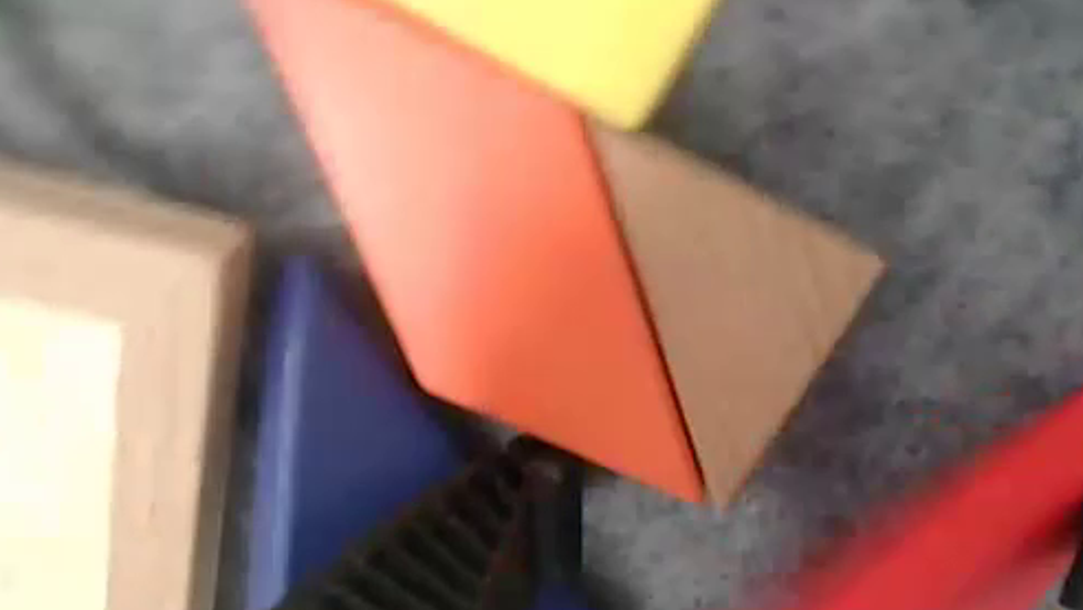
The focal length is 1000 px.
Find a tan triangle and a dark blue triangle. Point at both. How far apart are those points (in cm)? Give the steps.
Tan triangle: at (734, 313), depth ≈ 10.8 cm
Dark blue triangle: at (340, 448), depth ≈ 11.0 cm
Offset across the image ≈ 4.6 cm
Depth offset = 11.0 - 10.8 = 0.2 cm
Total distance = √(offset across the image² + depth offset²) = √(4.6² + 0.2²) = 4.6 cm
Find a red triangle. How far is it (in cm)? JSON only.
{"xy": [943, 564], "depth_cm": 10.8}
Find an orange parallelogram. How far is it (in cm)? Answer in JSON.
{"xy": [483, 280], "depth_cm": 10.6}
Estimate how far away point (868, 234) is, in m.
0.11
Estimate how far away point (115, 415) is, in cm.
11.7
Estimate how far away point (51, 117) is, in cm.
10.6
